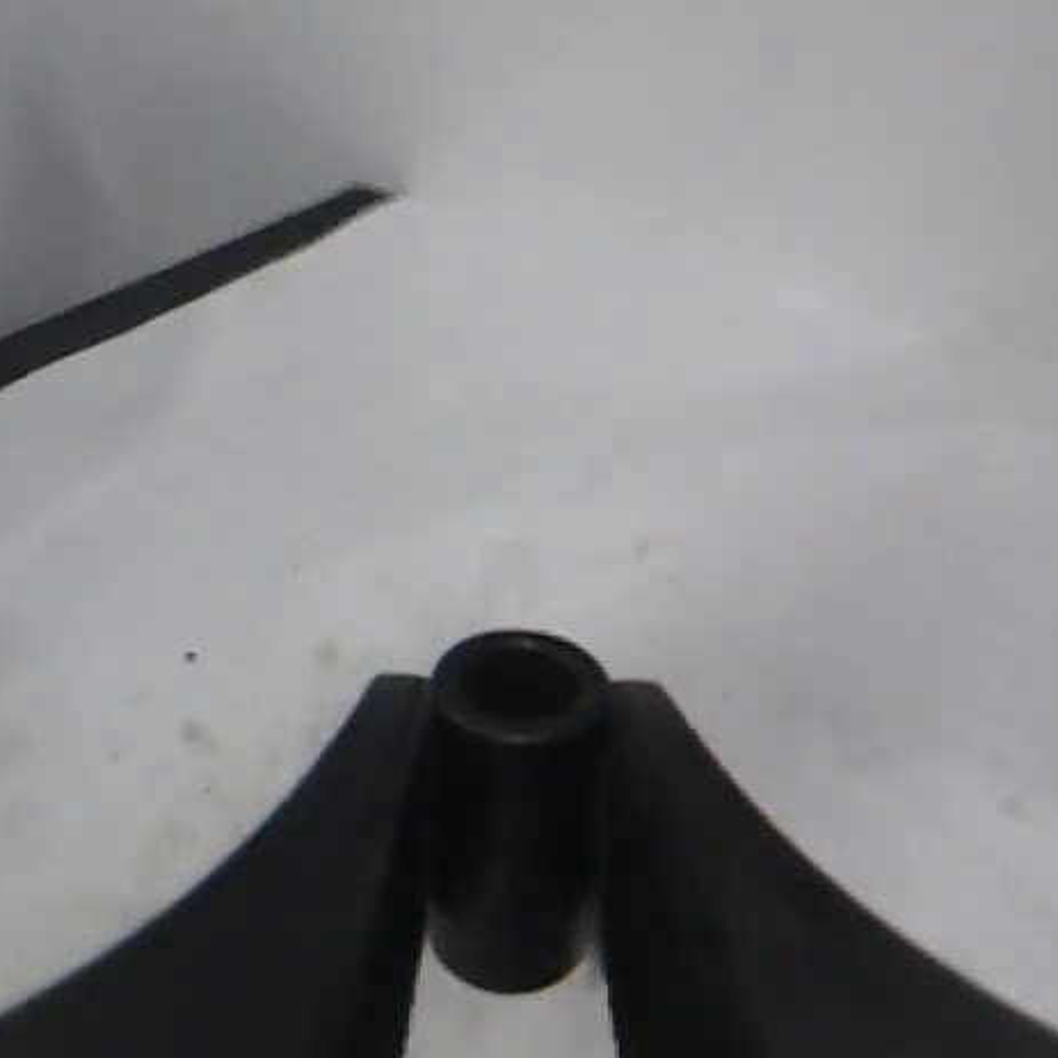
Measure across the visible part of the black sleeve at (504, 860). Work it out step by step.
Real size: about 3.6 cm
Edges: (492, 992), (527, 631)
Size in the image = sqrt((527 - 492)^2 + (992 - 631)^2) = 363 px
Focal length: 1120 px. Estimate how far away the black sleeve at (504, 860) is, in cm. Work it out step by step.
Distance from the camera = focal length * real size / size in the image = 1120 * 3.6 / 363 = 11.1 cm
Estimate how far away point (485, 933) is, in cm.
11.0
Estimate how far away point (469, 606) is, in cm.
44.6
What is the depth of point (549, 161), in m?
0.816
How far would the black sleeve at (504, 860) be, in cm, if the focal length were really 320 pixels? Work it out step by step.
Distance from the camera = focal length * real size / size in the image = 320 * 3.6 / 363 = 3.2 cm
